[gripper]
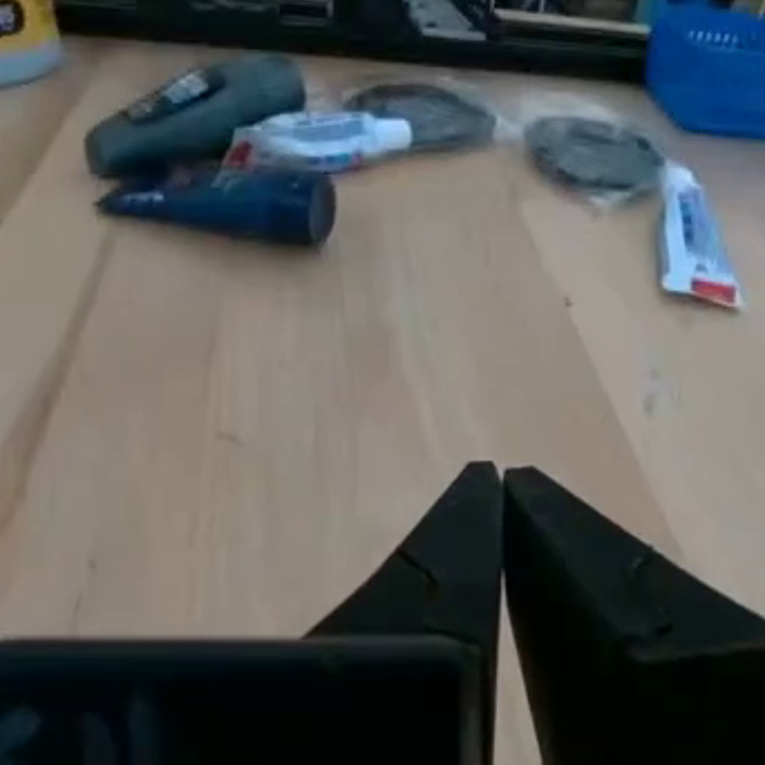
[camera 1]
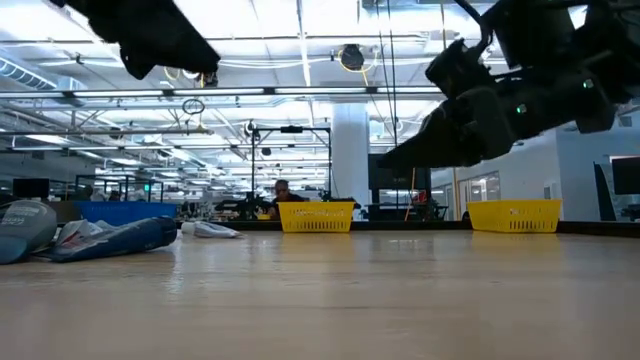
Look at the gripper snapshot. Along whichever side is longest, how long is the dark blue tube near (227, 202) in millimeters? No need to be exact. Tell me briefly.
Somewhere around 99 mm.
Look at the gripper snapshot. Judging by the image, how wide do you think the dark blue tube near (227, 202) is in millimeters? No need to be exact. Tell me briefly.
My estimate is 29 mm.
